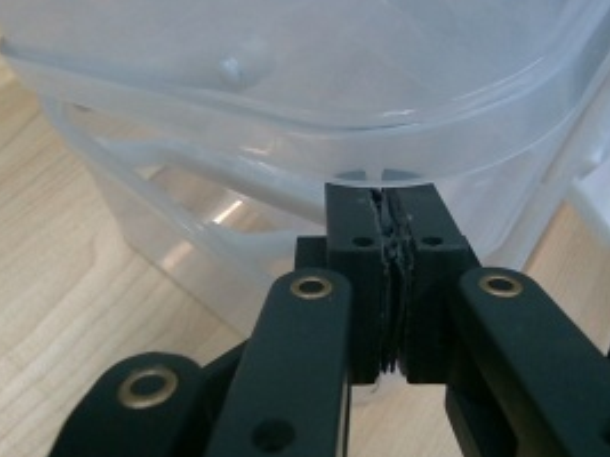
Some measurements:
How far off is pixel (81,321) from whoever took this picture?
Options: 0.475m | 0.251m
0.251m
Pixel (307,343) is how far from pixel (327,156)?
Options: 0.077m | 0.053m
0.053m
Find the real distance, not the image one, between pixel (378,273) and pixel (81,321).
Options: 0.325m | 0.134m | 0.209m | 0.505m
0.209m
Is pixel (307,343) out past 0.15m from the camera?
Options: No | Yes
No
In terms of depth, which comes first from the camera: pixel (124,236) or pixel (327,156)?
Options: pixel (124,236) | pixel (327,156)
pixel (327,156)
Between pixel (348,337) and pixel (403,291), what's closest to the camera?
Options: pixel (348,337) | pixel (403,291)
pixel (348,337)
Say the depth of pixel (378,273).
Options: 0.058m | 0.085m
0.085m
